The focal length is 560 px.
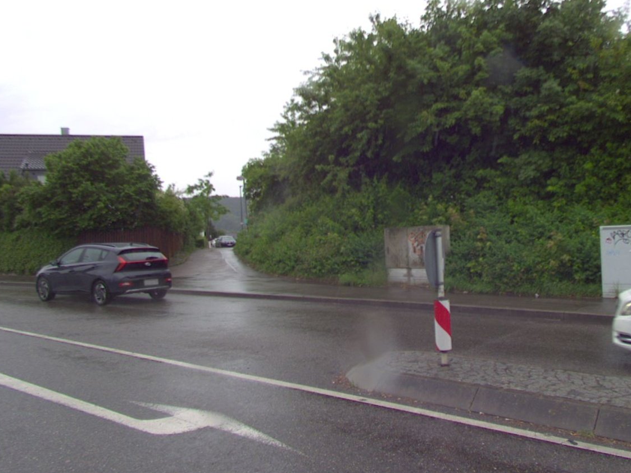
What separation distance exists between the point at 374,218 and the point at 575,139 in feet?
20.5

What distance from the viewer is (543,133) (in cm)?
1508

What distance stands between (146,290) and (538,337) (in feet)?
29.6

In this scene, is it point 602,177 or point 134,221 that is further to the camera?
point 134,221

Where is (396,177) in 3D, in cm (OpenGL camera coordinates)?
(280, 196, -1901)

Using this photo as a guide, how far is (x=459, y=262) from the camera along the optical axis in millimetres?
13967

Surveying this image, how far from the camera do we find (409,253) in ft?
49.9

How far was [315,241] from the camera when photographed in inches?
737

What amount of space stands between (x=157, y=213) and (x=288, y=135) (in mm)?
6493

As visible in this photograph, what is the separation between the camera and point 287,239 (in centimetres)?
2079

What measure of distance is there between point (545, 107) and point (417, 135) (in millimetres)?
3665

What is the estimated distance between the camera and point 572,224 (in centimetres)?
1376

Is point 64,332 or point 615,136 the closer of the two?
point 64,332

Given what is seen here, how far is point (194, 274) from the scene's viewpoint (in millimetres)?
13804

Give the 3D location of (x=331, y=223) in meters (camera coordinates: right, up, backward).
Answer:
(0.51, 0.38, -17.28)

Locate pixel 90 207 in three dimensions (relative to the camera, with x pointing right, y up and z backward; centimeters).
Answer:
(-890, 113, -2299)

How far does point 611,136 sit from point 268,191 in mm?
20314

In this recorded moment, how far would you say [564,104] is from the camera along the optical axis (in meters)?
14.7

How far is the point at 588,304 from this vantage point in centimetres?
1191

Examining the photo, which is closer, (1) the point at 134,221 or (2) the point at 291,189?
(1) the point at 134,221

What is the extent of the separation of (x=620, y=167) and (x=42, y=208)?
22.4 meters

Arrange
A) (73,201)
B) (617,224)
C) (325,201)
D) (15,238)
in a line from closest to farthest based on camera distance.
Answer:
(617,224) → (325,201) → (73,201) → (15,238)

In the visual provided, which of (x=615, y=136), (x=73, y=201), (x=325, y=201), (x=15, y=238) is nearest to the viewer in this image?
(x=615, y=136)
